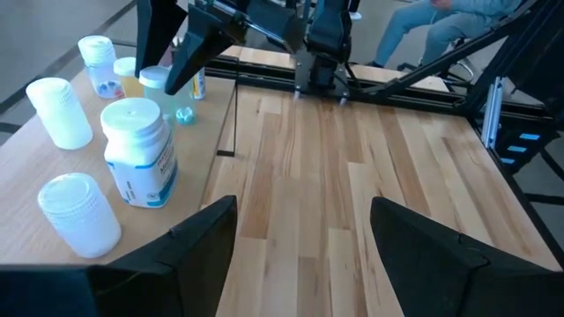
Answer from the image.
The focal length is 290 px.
Looking down the gripper's axis, the fingertips are behind the white bottle at [139, 154] by nine centimetres.
To line up with the white bottle at [139, 154], the gripper must shift left.
